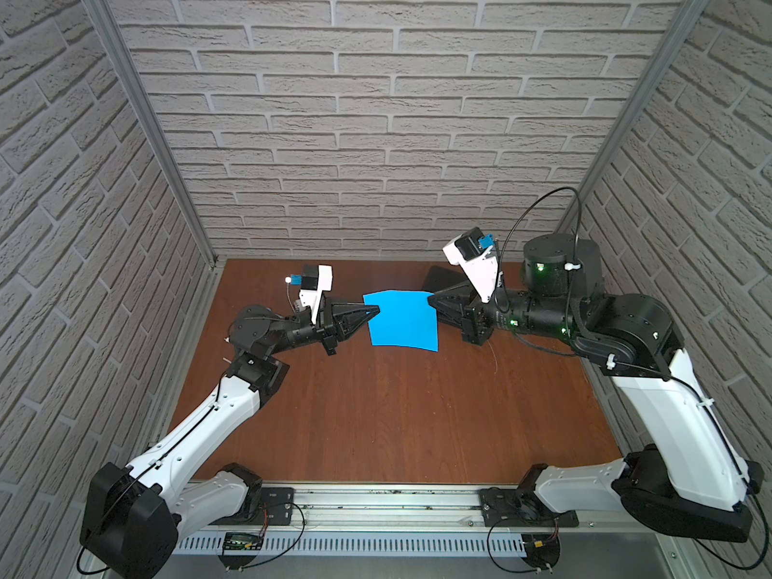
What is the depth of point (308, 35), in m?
0.751
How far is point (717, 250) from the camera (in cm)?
65.3
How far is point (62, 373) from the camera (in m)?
0.645
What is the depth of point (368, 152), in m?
0.967
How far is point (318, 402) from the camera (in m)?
0.908
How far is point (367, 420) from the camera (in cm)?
87.8
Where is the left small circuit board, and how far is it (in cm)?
(243, 541), 73.8 cm
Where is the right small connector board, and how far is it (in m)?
(542, 549), 0.720 m
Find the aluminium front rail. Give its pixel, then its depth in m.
(320, 507), 0.771 m
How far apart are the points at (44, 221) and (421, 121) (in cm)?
82.6
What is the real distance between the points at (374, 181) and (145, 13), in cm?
63.1
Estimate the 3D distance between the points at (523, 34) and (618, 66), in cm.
24.7
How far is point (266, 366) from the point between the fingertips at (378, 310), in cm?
20.6
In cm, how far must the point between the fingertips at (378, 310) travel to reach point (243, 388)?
24.4
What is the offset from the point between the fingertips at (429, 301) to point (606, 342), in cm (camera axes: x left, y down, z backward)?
-14.0, 3.8, 19.8
